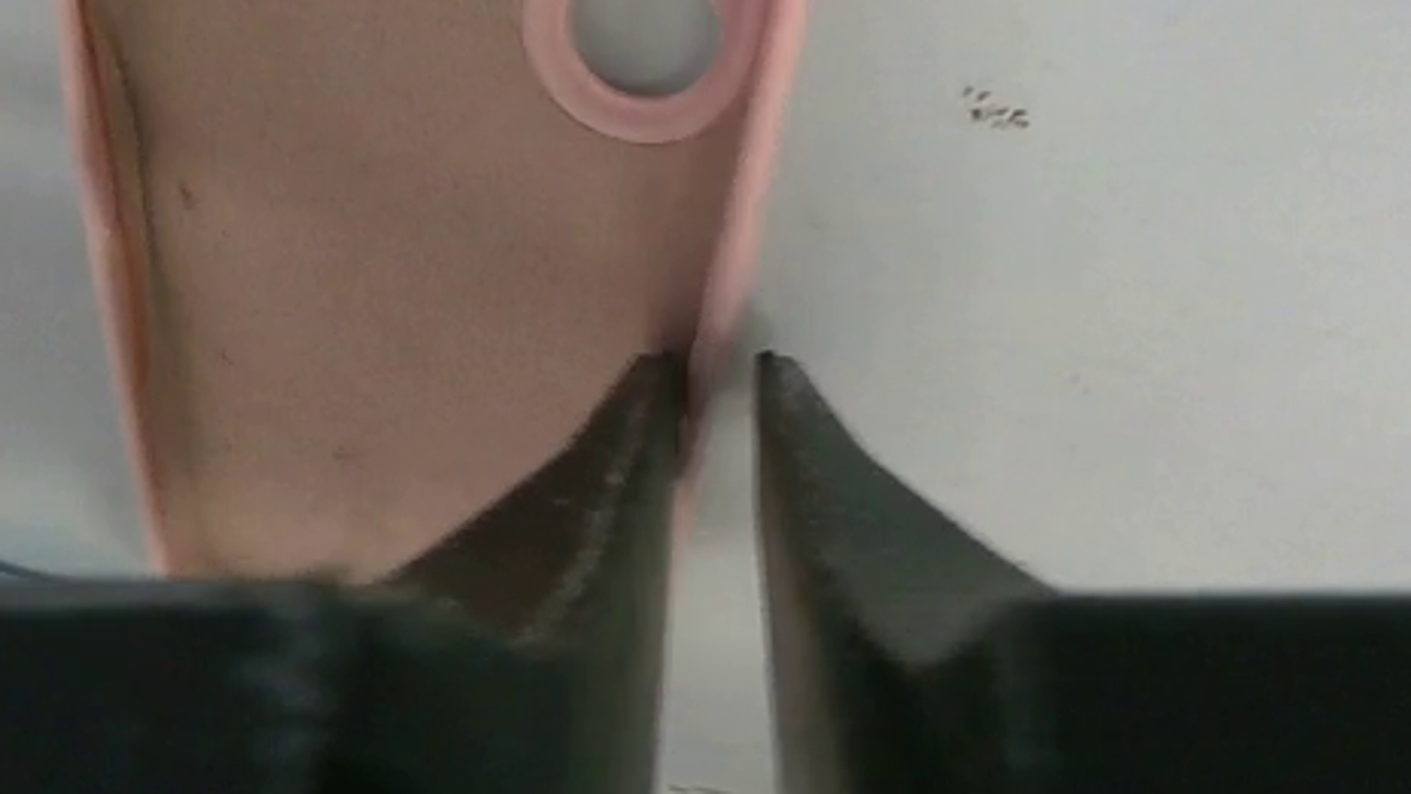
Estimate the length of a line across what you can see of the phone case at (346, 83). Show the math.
True size ≈ 8.5 cm
Edges: (74, 116), (802, 30)
Size in pixels = √((802 - 74)² + (116 - 30)²) = 733 px
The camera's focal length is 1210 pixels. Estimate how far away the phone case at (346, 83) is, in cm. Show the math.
Depth = focal length · true size / size in pixels = 1210 · 8.5 / 733 = 14.0 cm
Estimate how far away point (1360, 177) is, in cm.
13.5
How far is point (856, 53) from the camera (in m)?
0.135
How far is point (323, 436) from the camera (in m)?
0.168
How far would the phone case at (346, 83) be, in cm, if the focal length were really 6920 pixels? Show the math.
Depth = focal length · true size / size in pixels = 6920 · 8.5 / 733 = 80.2 cm
